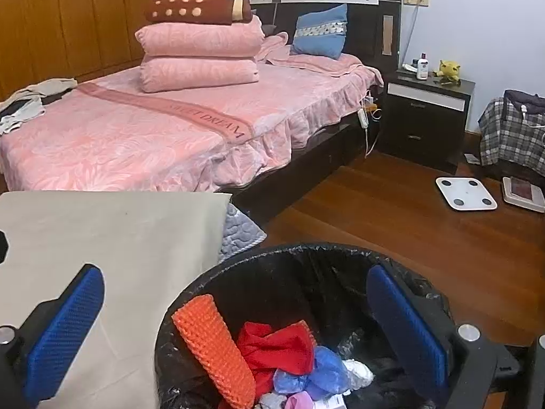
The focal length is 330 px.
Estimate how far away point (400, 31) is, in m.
1.770
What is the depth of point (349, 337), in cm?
44.3
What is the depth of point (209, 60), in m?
1.539
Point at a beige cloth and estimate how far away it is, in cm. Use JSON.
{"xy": [150, 244], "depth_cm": 51.8}
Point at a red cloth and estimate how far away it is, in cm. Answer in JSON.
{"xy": [289, 348], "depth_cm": 39.7}
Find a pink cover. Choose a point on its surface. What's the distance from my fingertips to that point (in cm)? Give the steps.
Where the fingertips would meet: pixel (238, 262), depth: about 12.9 cm
Pink cover: pixel (159, 73), depth: about 153.9 cm
Ahead = object depth - fingertip depth = 153.9 - 12.9 = 141.0 cm
Right of the fingertips: about -37.6 cm
Down from the fingertips: about -52.1 cm
Distance = sqrt(ahead^2 + right^2 + down^2) = sqrt(141.0^2 + (-37.6)^2 + (-52.1)^2) = 154.9 cm
